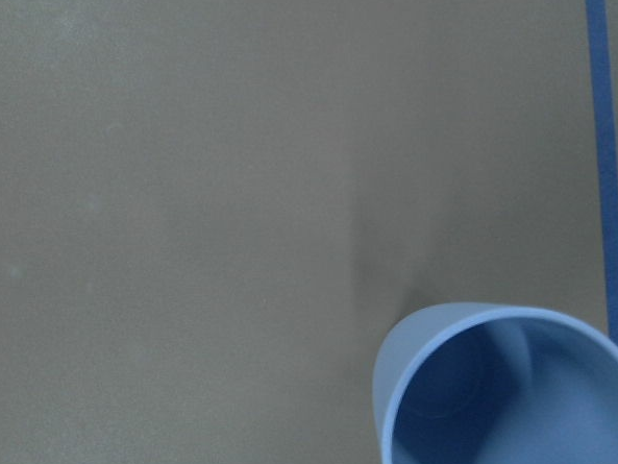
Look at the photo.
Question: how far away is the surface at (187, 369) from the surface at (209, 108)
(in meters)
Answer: About 0.132 meters.

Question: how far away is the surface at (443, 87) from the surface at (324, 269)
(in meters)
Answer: About 0.111 meters.

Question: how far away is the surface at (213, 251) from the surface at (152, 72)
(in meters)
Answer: About 0.097 meters.

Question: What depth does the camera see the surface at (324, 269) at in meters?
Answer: About 0.244 meters.

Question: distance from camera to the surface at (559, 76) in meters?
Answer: About 0.246 meters.

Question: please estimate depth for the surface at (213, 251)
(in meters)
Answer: About 0.244 meters.

